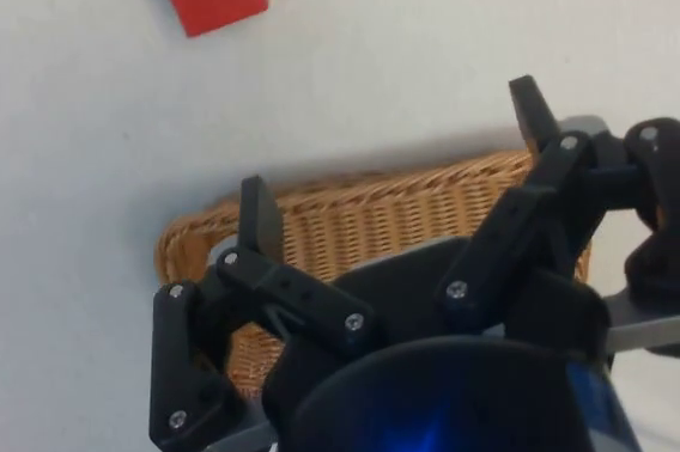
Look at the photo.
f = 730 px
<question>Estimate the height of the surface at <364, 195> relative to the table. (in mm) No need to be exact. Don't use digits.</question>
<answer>fifty-seven millimetres</answer>
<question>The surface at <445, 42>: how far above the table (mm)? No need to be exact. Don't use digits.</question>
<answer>zero millimetres</answer>
